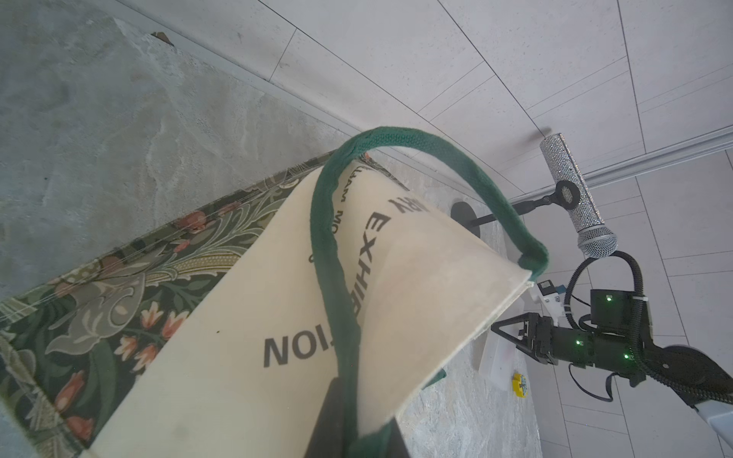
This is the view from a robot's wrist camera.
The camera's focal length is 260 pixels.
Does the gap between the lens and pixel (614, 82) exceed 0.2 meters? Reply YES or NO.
YES
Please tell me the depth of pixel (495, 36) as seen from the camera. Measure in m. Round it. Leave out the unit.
0.33
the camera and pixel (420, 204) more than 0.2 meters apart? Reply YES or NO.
NO
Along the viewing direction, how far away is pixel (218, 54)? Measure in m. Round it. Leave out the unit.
0.32
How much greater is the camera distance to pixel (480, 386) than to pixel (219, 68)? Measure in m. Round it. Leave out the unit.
0.22
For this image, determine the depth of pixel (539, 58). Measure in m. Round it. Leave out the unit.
0.36
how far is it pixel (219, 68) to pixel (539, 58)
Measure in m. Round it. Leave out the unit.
0.43
